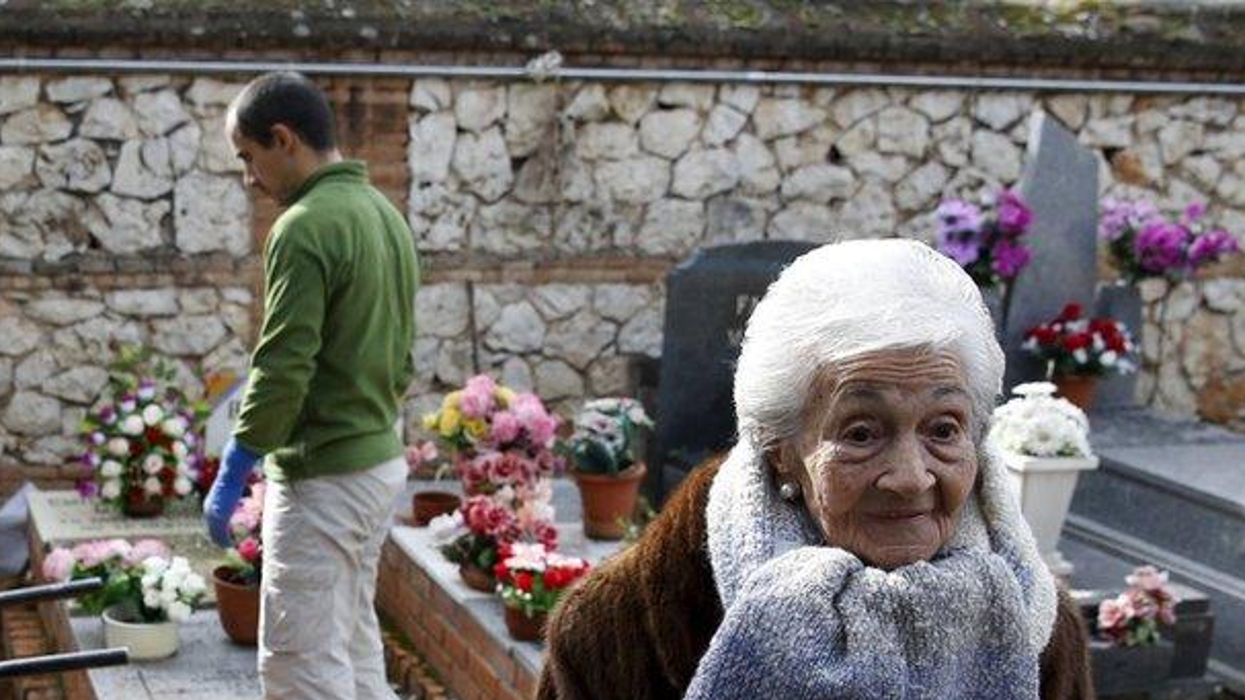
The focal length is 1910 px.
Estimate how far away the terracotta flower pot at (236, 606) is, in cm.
657.0
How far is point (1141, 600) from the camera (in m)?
7.04
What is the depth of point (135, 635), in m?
6.45
